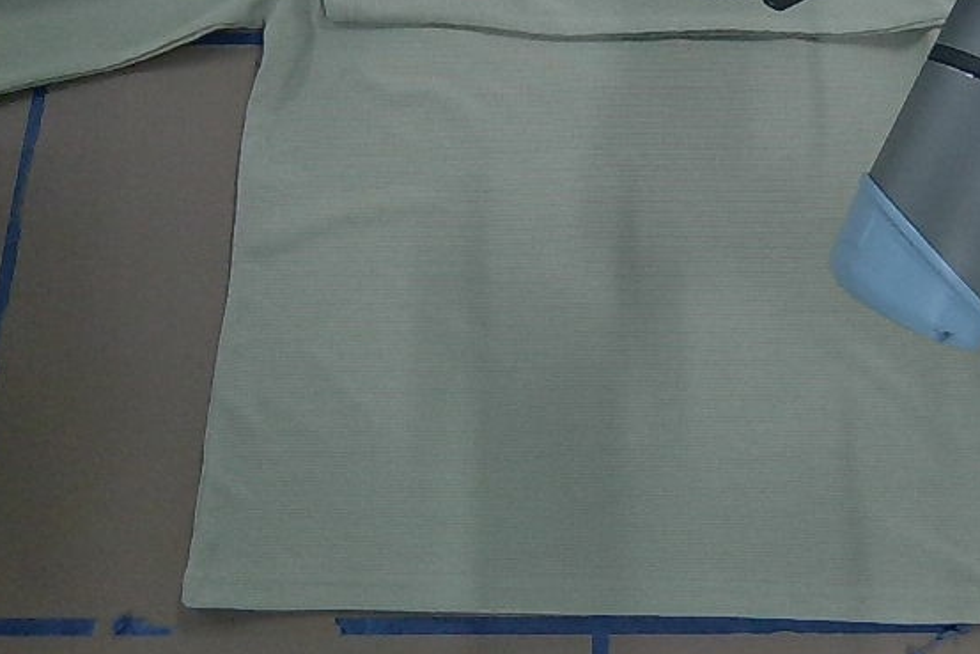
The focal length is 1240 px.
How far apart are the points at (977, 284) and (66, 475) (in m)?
0.594
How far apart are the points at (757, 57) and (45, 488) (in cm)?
55.3
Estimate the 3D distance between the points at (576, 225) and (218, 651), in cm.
34.3
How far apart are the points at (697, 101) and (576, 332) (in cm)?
18.4
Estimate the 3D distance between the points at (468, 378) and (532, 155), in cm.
15.8
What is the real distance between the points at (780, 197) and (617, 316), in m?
0.142
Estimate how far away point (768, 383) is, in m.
0.810
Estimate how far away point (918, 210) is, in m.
0.499
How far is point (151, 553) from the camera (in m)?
0.767
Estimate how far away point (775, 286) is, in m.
0.833
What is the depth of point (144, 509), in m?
0.779
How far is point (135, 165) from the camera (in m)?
0.860
